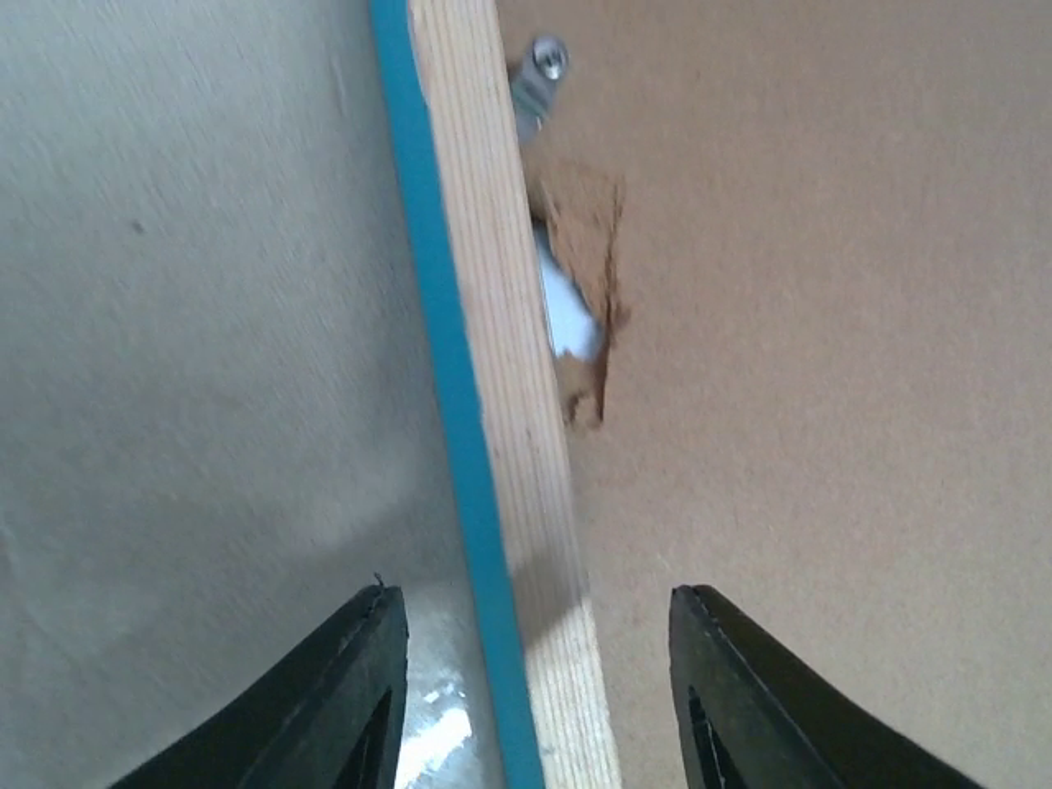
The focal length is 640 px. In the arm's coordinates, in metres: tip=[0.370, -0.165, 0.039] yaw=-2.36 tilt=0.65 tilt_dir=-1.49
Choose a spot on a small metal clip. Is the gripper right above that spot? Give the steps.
Small metal clip: at (538, 74)
Where the gripper would land: (527, 617)
Offset right in the image ~ 0.010 m
Offset up in the image ~ 0.094 m
Image right, in the arm's axes = (cos(yaw), sin(yaw)) = (cos(-2.36), sin(-2.36)) = (-0.710, -0.704)
Image up, in the arm's axes = (-sin(yaw), cos(yaw)) = (0.704, -0.710)
Move = offset right * image right + offset up * image up = 0.010 * (-0.710, -0.704) + 0.094 * (0.704, -0.710) = (0.059, -0.074) m
New position = tip + move = (0.370, -0.165) + (0.059, -0.074) = (0.429, -0.239) m
Distance to move = sqrt(0.059**2 + (-0.074)**2) = 0.095 m
Lined up (within 0.02 m)? 0.095 >= 0.02, so no
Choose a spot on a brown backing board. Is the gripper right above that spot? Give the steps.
Brown backing board: at (824, 442)
Where the gripper would land: (527, 617)
Offset right in the image ~ 0.093 m
Offset up in the image ~ 0.023 m
Image right, in the arm's axes = (cos(yaw), sin(yaw)) = (cos(-2.36), sin(-2.36)) = (-0.710, -0.704)
Image up, in the arm's axes = (-sin(yaw), cos(yaw)) = (0.704, -0.710)
Move = offset right * image right + offset up * image up = 0.093 * (-0.710, -0.704) + 0.023 * (0.704, -0.710) = (-0.050, -0.082) m
New position = tip + move = (0.370, -0.165) + (-0.050, -0.082) = (0.320, -0.247) m
Distance to move = sqrt((-0.050)**2 + (-0.082)**2) = 0.096 m
Lined up (within 0.02 m)? 0.096 >= 0.02, so no
